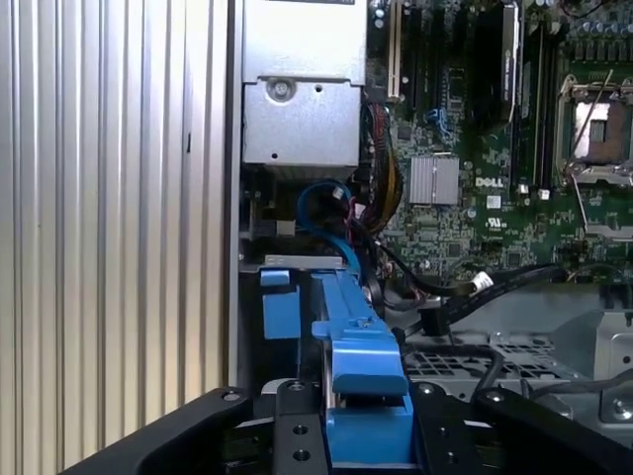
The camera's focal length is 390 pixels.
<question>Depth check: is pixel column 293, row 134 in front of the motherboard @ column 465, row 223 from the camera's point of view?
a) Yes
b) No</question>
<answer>a)</answer>
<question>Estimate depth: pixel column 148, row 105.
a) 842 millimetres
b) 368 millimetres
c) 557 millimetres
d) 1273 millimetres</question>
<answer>b)</answer>
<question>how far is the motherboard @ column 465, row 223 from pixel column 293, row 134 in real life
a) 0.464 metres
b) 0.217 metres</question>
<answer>b)</answer>
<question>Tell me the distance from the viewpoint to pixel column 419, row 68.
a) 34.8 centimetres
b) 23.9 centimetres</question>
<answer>a)</answer>
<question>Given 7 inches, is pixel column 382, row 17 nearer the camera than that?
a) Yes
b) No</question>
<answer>b)</answer>
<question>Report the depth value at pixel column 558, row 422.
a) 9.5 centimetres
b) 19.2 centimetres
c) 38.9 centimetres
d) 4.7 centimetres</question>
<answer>a)</answer>
